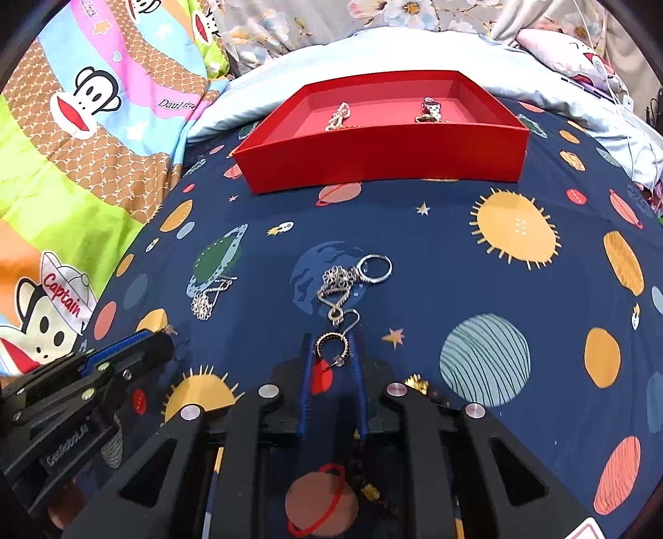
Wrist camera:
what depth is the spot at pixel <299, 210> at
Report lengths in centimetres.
Depth: 19.8 centimetres.

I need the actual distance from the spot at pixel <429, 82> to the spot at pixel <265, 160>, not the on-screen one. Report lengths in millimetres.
About 286 millimetres.

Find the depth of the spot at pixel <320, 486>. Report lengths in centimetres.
It's about 8.9 centimetres away.

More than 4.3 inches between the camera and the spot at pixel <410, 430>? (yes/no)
no

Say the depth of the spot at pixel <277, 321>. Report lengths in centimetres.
Looks like 14.6 centimetres.

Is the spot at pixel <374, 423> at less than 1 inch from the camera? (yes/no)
no

